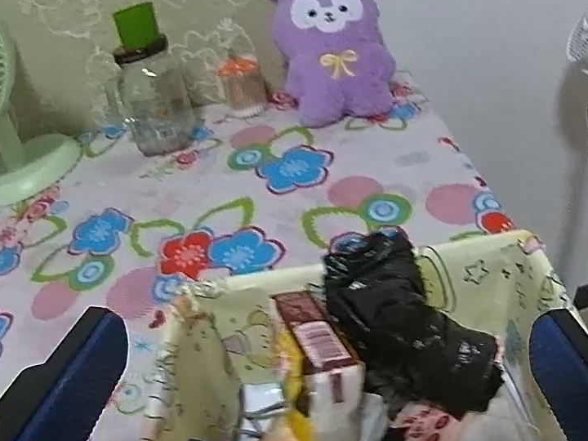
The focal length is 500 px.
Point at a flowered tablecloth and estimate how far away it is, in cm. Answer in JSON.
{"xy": [103, 233], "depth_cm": 48.4}
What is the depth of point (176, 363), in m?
0.221
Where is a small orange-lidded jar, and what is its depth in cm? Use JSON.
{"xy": [242, 86], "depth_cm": 65.1}
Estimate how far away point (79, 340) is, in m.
0.092
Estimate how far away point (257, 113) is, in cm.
67.7
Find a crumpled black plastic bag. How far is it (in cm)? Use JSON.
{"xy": [405, 331], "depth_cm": 20.2}
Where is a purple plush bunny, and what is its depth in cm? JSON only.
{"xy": [336, 46], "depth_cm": 59.5}
